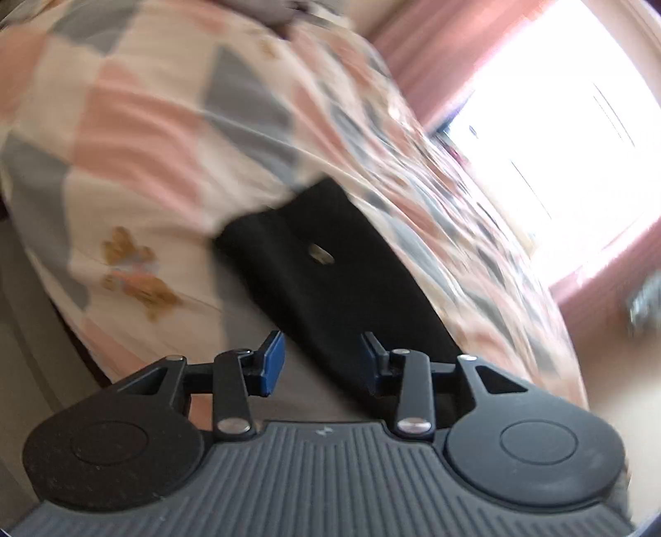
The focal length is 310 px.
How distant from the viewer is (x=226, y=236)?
0.229 metres

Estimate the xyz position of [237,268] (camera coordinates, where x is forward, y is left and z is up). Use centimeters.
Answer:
(23.4, 7.5, 0.0)

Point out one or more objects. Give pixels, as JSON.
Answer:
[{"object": "trousers", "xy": [331, 280]}]

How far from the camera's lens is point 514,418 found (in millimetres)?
56

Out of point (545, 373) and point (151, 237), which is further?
point (545, 373)

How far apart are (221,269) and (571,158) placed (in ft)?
8.206

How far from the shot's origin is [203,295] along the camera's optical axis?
0.213 metres

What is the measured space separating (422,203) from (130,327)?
0.562 metres

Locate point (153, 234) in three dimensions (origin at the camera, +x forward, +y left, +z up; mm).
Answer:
(208, 139, 26)

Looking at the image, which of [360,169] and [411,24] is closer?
[360,169]

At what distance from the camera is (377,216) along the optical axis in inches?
15.66

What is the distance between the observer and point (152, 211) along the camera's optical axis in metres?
0.212

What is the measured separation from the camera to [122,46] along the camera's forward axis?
22.7cm

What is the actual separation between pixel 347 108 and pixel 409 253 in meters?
0.343

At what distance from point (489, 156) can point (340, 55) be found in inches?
69.42

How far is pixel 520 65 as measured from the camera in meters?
1.485

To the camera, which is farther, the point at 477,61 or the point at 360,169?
the point at 477,61

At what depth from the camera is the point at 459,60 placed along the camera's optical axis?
1.200m
